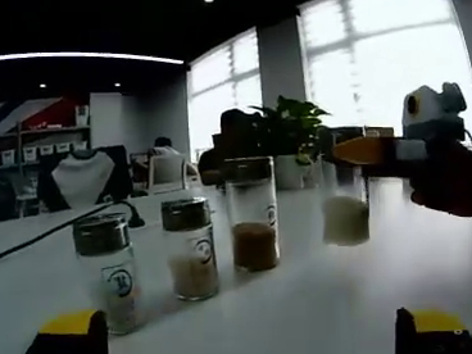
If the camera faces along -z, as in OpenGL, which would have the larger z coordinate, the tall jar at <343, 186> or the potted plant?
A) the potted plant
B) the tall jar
B
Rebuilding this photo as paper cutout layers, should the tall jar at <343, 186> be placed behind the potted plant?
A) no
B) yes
A
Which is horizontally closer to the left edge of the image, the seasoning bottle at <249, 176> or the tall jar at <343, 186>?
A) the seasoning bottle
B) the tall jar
A
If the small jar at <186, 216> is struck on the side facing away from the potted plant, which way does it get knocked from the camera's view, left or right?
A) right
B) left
A
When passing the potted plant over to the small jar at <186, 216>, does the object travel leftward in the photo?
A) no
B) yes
B
